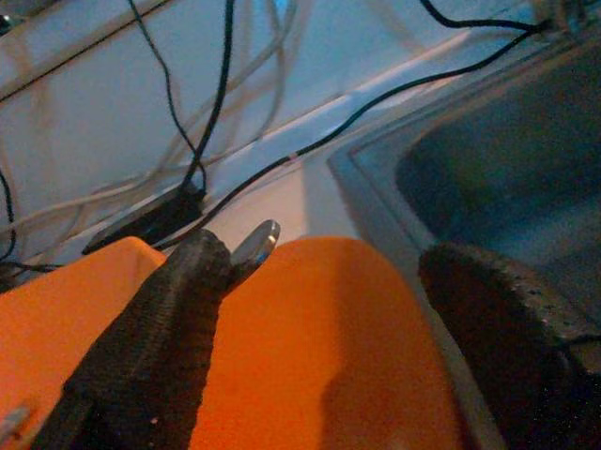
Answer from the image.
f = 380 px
Judging from the image, how far is the surface at (130, 352) from the surface at (538, 362)? 2.6 in
Judging from the image, how far is the surface at (177, 232) from the surface at (69, 172)? 5.8 in
Judging from the image, how far is the surface at (545, 355) from the surface at (192, 114)? 15.5 in
Next: the surface at (545, 355) or the surface at (192, 114), which is closer to the camera? the surface at (545, 355)
